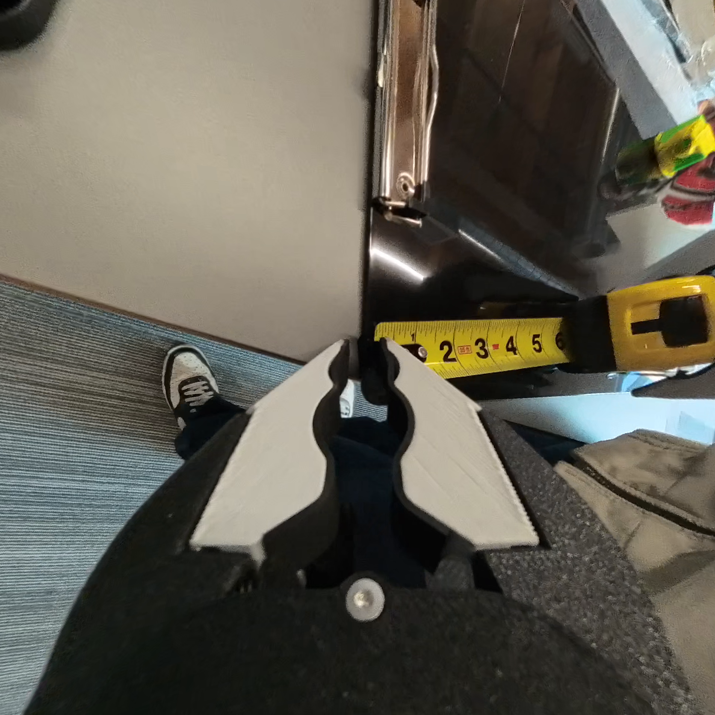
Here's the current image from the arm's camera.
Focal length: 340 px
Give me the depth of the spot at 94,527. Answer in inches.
30.0 inches
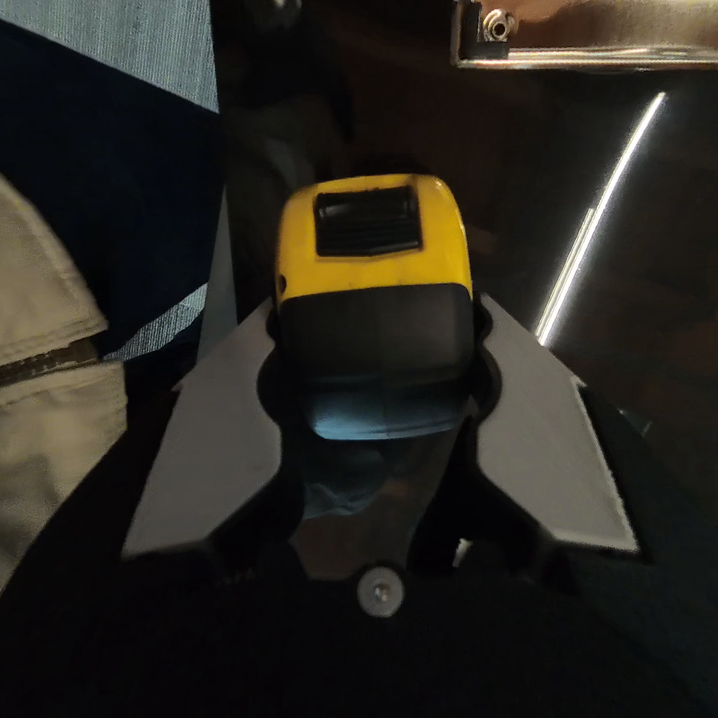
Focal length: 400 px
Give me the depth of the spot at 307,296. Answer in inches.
4.0 inches
